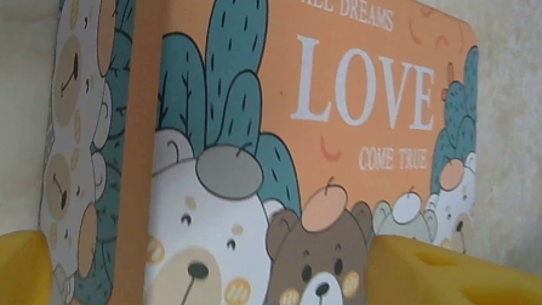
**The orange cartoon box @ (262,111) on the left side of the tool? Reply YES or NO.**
NO

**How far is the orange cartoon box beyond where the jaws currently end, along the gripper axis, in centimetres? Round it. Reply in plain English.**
About 4 cm.

